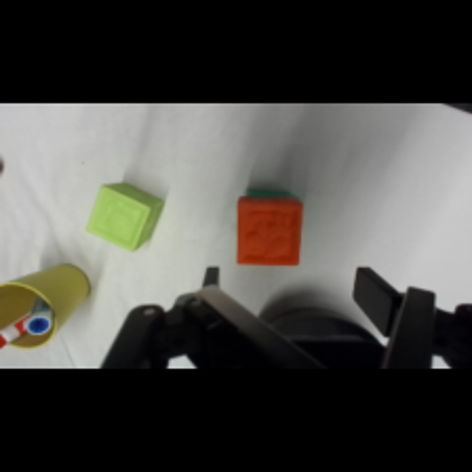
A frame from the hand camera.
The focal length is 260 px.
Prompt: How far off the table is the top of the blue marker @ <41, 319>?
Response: 10.7 centimetres

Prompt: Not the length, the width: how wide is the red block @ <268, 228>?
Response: 5.2 centimetres

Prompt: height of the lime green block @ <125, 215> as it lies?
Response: 4.9 centimetres

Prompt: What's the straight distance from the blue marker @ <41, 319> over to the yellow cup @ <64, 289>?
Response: 5.1 centimetres

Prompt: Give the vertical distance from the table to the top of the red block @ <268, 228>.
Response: 10.0 centimetres

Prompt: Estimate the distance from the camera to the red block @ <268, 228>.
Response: 21.9 centimetres

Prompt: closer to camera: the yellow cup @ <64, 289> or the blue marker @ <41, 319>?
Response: the blue marker

